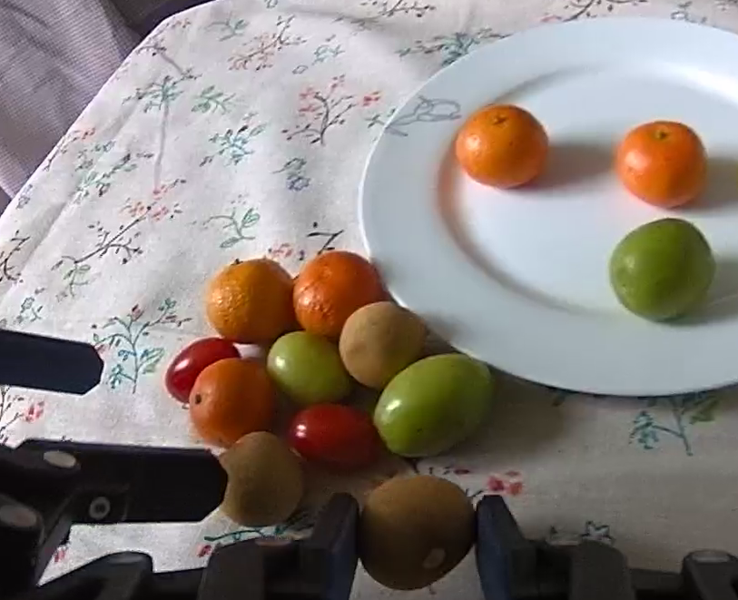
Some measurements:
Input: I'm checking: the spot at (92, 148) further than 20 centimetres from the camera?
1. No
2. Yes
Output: 2
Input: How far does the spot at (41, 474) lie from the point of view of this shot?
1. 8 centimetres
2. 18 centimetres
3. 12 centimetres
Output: 3
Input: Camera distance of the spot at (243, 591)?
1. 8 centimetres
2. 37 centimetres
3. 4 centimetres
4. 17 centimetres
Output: 1
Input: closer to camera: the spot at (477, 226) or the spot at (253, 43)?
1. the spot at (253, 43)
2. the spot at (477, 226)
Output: 2
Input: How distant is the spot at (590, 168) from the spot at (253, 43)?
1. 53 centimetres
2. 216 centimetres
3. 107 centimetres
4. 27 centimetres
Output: 4
